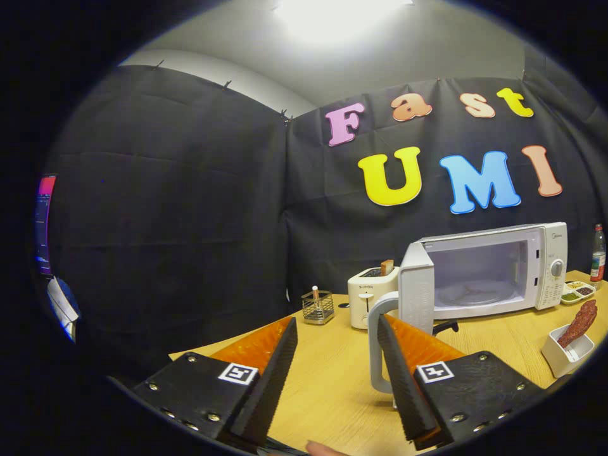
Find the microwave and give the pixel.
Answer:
[498,269]

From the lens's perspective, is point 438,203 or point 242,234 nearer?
point 438,203

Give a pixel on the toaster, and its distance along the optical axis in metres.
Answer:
[372,294], 0.450 metres

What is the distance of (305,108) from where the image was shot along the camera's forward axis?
2.262 metres

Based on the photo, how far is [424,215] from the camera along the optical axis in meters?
0.784

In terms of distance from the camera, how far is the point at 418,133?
82.5 centimetres

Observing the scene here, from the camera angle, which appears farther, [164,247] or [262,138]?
[262,138]

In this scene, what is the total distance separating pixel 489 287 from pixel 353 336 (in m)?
0.438

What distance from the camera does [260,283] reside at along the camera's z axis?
0.969m

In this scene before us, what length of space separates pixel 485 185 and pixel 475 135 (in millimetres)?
303

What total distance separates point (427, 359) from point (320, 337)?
0.470 m

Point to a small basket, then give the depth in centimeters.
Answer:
(316, 308), 59.2 centimeters

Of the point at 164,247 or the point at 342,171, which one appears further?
the point at 342,171

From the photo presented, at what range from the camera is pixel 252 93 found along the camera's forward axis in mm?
1613

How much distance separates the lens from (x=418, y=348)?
3.19 inches

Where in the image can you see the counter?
(334, 386)

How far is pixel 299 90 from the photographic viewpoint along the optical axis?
7.000ft

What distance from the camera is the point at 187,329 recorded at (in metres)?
0.652

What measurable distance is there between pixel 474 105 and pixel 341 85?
195.6 centimetres

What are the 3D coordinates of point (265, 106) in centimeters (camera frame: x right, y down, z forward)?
(-30.8, -94.1, 117.5)

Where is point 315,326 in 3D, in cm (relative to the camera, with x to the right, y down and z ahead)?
(2.4, 32.9, 54.5)
